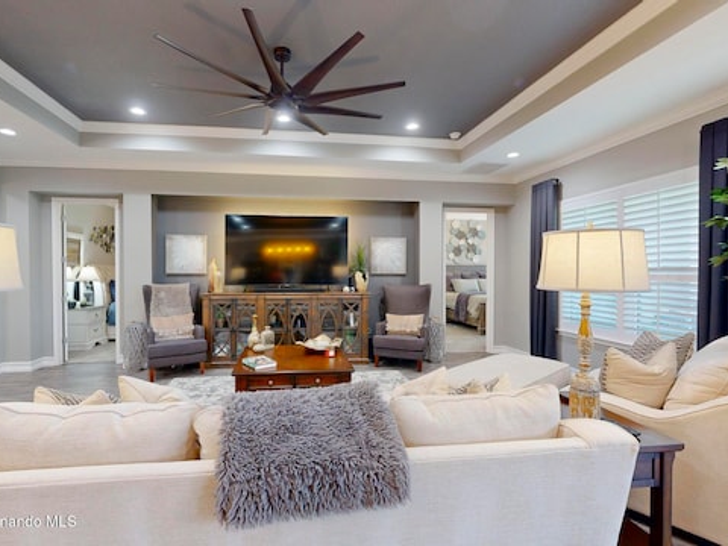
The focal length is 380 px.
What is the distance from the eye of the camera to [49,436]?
963 mm

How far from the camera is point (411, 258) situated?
223 inches

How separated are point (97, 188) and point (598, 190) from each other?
18.8ft

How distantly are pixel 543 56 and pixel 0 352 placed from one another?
6301 mm

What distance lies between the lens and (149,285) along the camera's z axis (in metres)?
4.33

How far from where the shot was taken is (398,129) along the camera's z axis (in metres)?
4.30

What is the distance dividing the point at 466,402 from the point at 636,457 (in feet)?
1.85

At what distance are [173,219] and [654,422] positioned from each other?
5227 mm

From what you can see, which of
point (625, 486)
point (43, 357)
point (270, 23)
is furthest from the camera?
point (43, 357)

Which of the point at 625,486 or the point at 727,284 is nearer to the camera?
the point at 625,486

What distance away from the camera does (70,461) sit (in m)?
0.96

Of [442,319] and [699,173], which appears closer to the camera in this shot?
[699,173]

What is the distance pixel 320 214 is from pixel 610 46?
3.60 metres

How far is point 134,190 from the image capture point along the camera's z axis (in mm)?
4425

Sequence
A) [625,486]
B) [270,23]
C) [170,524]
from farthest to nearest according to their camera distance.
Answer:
1. [270,23]
2. [625,486]
3. [170,524]

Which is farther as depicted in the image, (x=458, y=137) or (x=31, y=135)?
(x=458, y=137)

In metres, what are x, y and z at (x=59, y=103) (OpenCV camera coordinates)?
(-2.87, -1.59, 3.30)

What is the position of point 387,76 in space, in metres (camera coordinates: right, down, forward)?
(0.17, -1.62, 3.14)

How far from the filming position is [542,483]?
3.88 feet

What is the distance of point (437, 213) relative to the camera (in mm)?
5359

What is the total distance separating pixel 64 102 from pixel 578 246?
14.1ft

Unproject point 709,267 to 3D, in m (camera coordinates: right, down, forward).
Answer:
(2.54, -0.04, 3.08)

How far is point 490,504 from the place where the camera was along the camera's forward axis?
114cm
